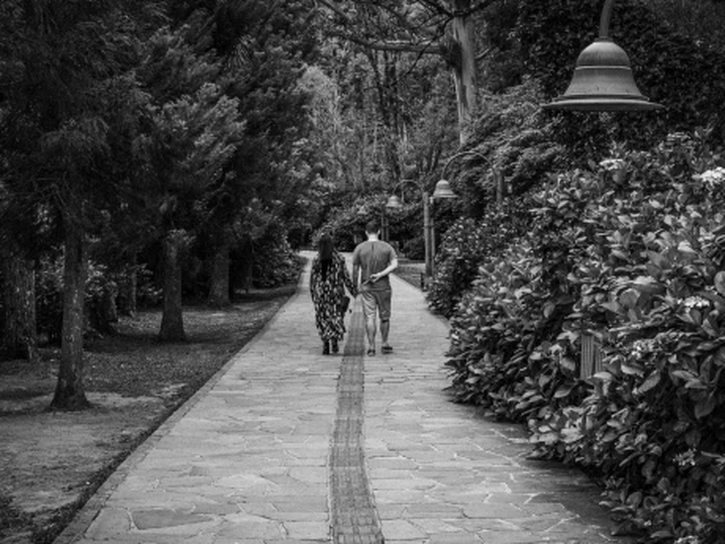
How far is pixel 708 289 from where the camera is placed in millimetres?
6368

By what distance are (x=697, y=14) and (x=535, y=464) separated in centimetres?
1447

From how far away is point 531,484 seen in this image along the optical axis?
8.41m

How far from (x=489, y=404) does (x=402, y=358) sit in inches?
202

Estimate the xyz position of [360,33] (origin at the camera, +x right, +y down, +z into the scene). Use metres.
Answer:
(-0.06, -6.41, 32.57)

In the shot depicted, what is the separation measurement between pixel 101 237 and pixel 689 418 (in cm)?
945

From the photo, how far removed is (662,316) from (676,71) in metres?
8.58

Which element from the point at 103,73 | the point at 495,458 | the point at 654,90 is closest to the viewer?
the point at 495,458

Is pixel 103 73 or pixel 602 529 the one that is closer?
pixel 602 529

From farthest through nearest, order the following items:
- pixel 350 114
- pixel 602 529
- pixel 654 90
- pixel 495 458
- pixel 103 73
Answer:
1. pixel 350 114
2. pixel 654 90
3. pixel 103 73
4. pixel 495 458
5. pixel 602 529

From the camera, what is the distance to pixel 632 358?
22.9ft

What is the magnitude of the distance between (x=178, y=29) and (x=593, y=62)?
43.0ft

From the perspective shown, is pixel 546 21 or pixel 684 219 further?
pixel 546 21

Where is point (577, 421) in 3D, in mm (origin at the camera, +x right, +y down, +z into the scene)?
(1522, 1059, 8575)

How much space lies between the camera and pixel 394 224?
57559 mm

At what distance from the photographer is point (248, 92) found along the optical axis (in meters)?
22.2

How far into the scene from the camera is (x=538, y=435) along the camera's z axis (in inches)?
369

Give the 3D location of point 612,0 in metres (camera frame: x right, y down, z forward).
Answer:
(1.58, -1.72, 7.65)

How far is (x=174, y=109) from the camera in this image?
1533 cm

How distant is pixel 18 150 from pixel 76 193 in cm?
74

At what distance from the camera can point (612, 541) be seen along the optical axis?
6.86 meters

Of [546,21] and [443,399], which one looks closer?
[443,399]

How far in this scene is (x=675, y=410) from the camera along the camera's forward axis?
676cm
